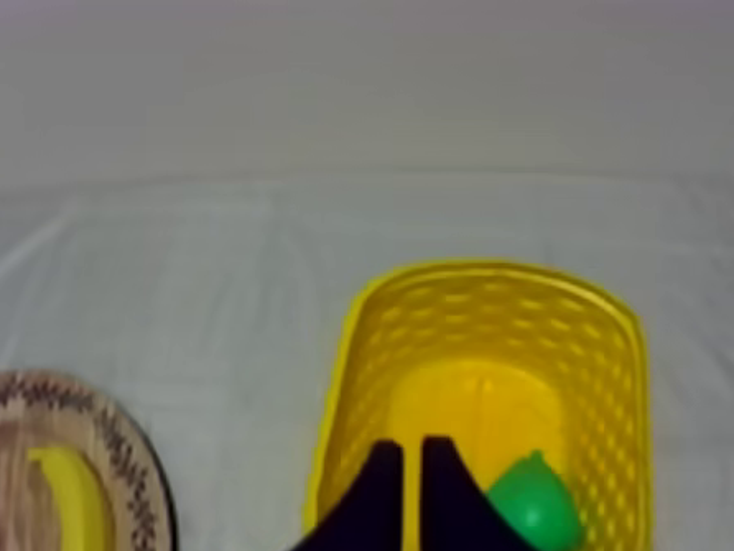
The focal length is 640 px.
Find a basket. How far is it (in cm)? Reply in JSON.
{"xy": [494, 351], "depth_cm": 45.5}
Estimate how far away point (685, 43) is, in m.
0.45
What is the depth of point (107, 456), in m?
0.42
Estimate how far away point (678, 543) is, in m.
0.40
